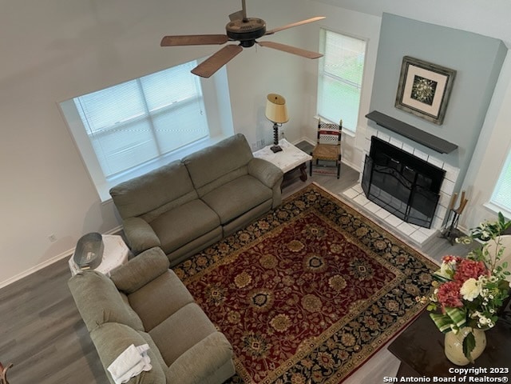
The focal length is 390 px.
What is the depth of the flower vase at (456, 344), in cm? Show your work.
Endpoints: (444, 346), (486, 346)
Actual size ≈ 25.5 cm
Size in pixels = 486 - 444 = 42 px
Distance from the camera = focal length · actual size / size in pixels = 390 · 25.5 / 42 = 236.8 cm
